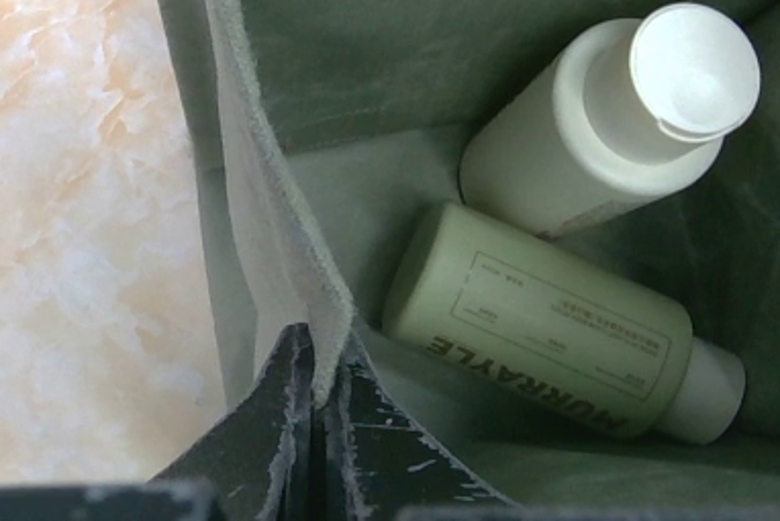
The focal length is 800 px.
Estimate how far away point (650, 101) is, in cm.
25.6
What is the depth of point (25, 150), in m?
0.386
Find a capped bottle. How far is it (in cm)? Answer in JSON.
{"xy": [615, 125], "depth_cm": 27.2}
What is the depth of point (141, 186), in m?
0.389
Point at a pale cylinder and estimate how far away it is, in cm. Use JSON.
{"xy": [554, 350], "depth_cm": 32.9}
